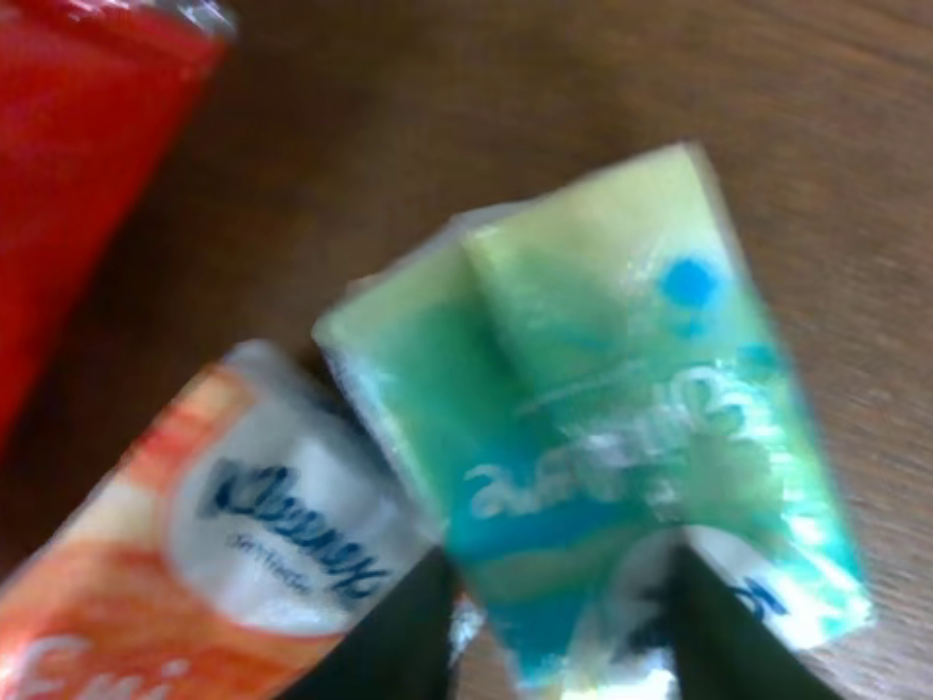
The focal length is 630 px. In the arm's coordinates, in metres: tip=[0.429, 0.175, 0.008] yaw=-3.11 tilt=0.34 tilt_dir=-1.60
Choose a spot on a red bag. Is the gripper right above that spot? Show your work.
Red bag: at (74, 74)
Spot straight below the gripper: (558, 579)
Offset right in the picture ≈ -0.062 m
Offset up in the picture ≈ 0.070 m
Picture right, in the arm's axes = (cos(yaw), sin(yaw)) = (cos(-3.11), sin(-3.11)) = (-1.000, -0.032)
Picture up, in the arm's axes = (-sin(yaw), cos(yaw)) = (0.032, -1.000)
Move = offset right × picture right + offset up × picture up = -0.062 × (-1.000, -0.032) + 0.070 × (0.032, -1.000) = (0.064, -0.068) m
Target = tip + move = (0.429, 0.175) + (0.064, -0.068) = (0.493, 0.107) m
Distance to move = √(0.064² + (-0.068)²) = 0.093 m
Lined up (within 0.02 m)? 0.093 ≥ 0.02, so no
